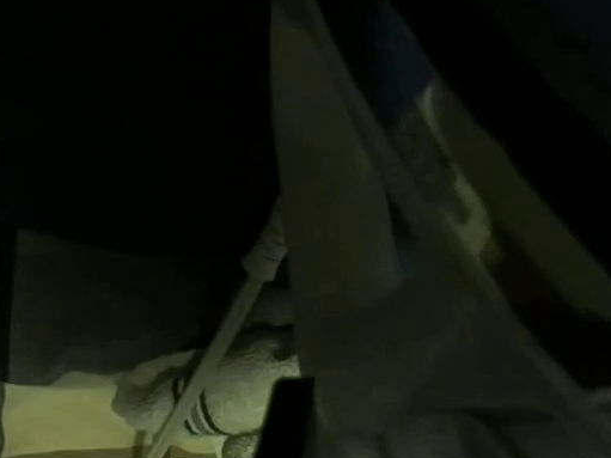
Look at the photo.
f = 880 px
Please verify whether the lens is less than 0.2 metres from the point at <459, 123>.
=> Yes
The point at <146, 429> to the point at <132, 417>, how far, in meters? Leave out the unit.
=> 0.009
Report the depth value at the point at <530, 380>. Report lengths in meters. Leave out the unit.
=> 0.129
The point at <146, 429> closer than 0.7 metres to the lens?
=> Yes
Figure out whether the point at <410, 364> or the point at <86, 335> is nearer the camera.
=> point at <410, 364>
depth of the point at <557, 239>
Report lengths in meters. Leave out the unit.
=> 0.116
What is the true 3D distance from the point at <410, 364> to the point at <459, 123>, in meters? Leave out the unit.
=> 0.054
